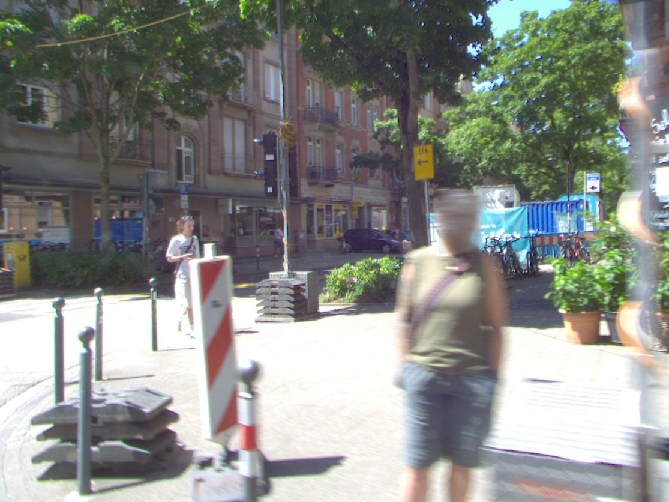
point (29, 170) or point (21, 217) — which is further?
point (21, 217)

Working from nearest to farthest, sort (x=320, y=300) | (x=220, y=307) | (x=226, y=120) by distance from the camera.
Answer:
(x=220, y=307) < (x=320, y=300) < (x=226, y=120)

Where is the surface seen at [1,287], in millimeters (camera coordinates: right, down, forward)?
(-8288, 860, 15384)

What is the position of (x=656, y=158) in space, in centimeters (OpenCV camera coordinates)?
(370, -102, 652)

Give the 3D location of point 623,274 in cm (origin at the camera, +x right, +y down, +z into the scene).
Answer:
(316, 25, 625)

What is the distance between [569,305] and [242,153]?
26796mm

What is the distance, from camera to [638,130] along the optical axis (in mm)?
16775

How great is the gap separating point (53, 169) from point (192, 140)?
7579mm

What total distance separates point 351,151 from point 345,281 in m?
29.7

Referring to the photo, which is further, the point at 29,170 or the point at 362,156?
the point at 362,156

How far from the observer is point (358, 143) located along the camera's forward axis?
4258 cm

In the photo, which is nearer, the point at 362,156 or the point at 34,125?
the point at 34,125

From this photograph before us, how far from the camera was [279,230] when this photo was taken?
31.2 metres

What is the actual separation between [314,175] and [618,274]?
31622mm

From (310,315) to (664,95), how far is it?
659 centimetres

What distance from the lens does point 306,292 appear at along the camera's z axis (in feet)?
35.0

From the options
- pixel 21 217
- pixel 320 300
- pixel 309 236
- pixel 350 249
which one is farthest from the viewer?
pixel 309 236

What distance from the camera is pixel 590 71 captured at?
193cm

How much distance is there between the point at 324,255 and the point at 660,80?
89.4 ft

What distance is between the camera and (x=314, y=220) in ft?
130

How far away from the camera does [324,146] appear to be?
3872cm

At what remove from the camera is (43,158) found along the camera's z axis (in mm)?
21880

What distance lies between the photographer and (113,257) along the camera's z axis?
17.7m
